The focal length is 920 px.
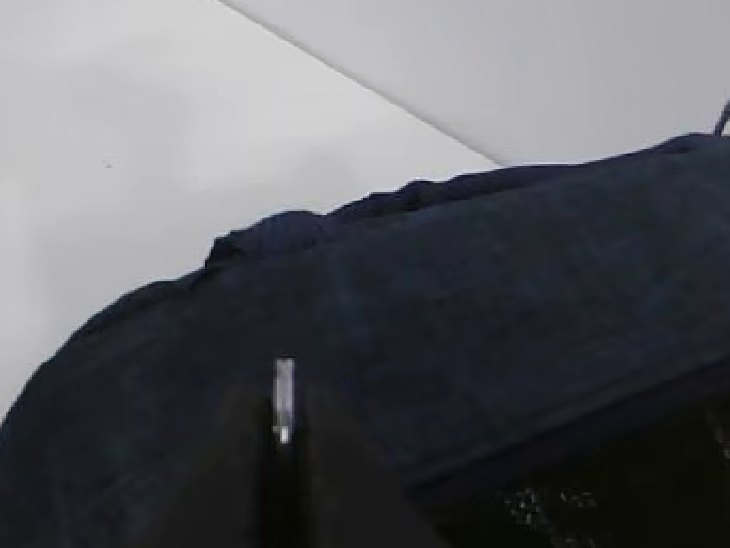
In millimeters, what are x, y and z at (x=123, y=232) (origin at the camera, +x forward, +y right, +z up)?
(459, -122, 21)

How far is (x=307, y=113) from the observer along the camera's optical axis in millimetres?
546

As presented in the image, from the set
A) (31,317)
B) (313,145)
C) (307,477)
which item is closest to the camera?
(307,477)

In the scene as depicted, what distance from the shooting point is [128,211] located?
18.51 inches

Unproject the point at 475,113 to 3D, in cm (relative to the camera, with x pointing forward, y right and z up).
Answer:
(53.0, 6.2, 9.1)

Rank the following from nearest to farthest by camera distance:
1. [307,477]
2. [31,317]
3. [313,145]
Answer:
[307,477], [31,317], [313,145]

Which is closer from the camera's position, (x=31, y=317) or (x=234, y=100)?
(x=31, y=317)

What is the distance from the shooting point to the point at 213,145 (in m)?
0.516

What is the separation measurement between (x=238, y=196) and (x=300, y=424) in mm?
389

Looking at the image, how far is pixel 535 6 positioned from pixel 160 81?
0.227 meters

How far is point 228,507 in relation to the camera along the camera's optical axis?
8.8 centimetres

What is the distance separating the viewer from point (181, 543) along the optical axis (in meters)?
0.082

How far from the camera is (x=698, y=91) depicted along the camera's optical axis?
431 millimetres

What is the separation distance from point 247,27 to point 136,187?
0.173 m

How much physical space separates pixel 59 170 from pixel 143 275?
9.2 centimetres

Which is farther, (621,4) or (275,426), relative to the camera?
(621,4)

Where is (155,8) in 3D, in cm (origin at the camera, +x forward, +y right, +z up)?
(61.1, -14.1, 17.9)

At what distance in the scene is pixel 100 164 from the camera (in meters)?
0.494

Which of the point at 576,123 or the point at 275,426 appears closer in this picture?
the point at 275,426

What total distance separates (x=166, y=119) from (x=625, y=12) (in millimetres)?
254

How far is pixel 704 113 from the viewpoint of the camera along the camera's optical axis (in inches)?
17.19

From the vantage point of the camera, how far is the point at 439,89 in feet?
1.763

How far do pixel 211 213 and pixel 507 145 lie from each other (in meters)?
0.172
